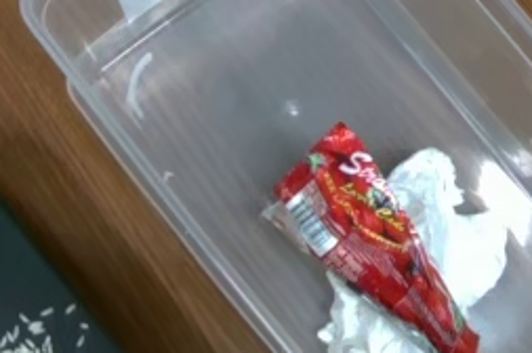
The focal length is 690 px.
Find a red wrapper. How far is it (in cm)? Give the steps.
Location: (337, 211)
Edges: (302, 164), (479, 341)
Span in the image = √((479 − 302)² + (341 − 164)²) = 250 px
True span ≈ 12.4 cm
Distance = focal length × true span / span in the image = 690 × 12.4 / 250 = 34.2 cm
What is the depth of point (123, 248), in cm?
38.4
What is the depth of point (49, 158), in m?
0.386
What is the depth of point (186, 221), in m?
0.296
